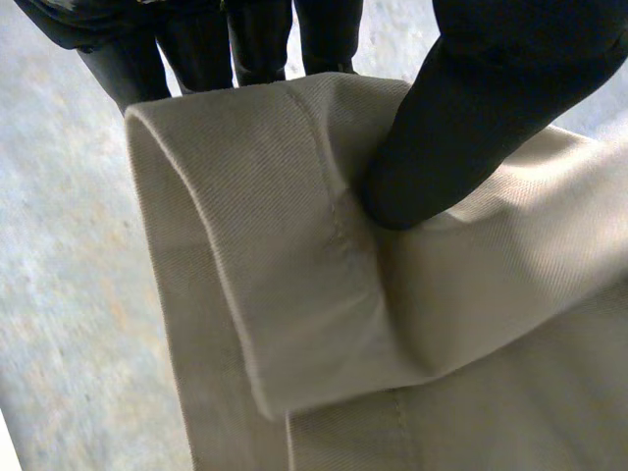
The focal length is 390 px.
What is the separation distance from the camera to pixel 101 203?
2.488 feet

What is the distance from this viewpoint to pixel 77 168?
76.3 centimetres

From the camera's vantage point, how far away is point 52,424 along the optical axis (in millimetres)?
660

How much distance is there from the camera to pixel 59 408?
667 millimetres

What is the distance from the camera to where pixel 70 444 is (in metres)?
0.658

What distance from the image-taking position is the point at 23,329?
0.683 m

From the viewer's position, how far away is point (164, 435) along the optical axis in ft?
2.264

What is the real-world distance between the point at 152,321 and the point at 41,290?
8.08 inches

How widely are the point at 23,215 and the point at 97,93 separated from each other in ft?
0.950

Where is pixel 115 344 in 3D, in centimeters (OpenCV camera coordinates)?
(-36.9, 19.7, 70.7)

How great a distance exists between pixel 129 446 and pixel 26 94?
2.353 feet

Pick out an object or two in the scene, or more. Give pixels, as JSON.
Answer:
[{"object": "hem", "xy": [285, 245]}, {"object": "shorts", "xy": [294, 324]}]

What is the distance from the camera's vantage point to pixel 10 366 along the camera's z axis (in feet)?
2.185

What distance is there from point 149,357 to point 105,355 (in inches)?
3.03

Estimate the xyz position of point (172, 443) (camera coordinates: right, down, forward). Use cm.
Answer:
(-25.8, 36.9, 69.0)
